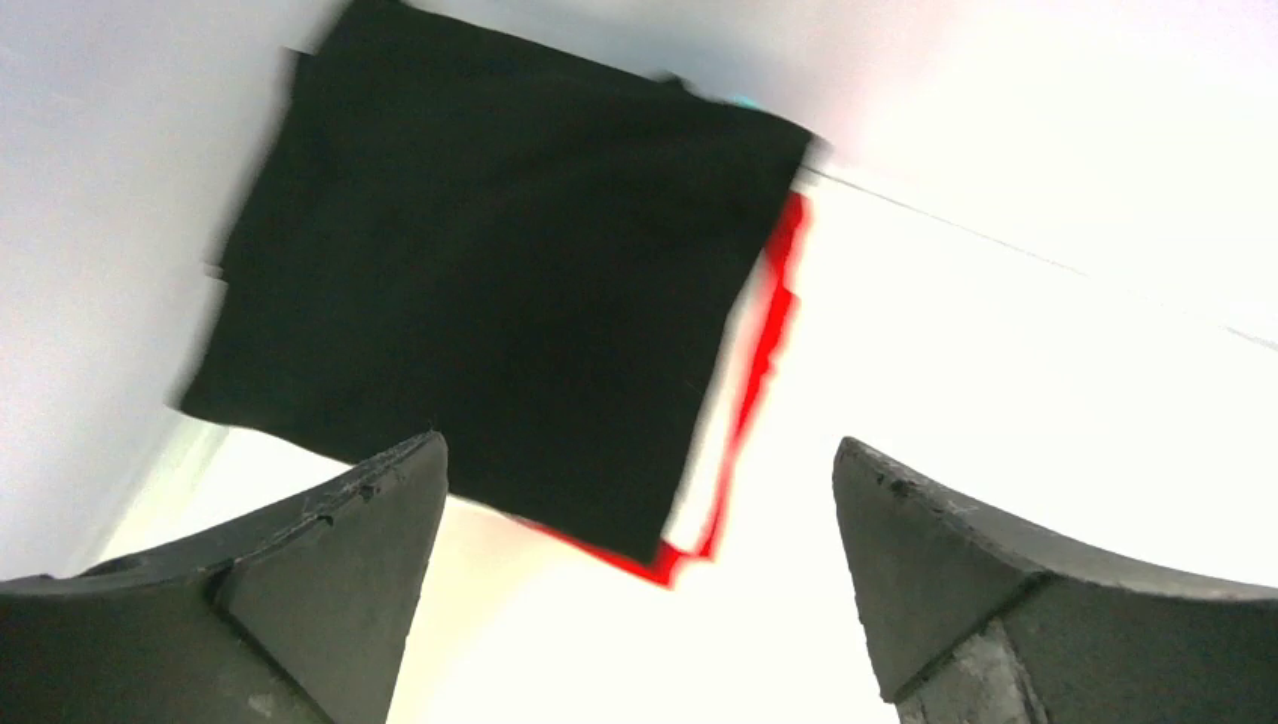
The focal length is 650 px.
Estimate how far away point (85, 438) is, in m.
0.378
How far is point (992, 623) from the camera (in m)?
0.079
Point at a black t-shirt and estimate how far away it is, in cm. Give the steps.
Position in the image: (498, 287)
Edges: (252, 187), (720, 345)
Size in pixels = sqrt((720 - 252)**2 + (345 - 187)**2) = 494 px
Physical size ~ 24.5 cm
Distance from the camera = focal length * physical size / size in pixels = 650 * 24.5 / 494 = 32.2 cm
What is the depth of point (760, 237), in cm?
30.8
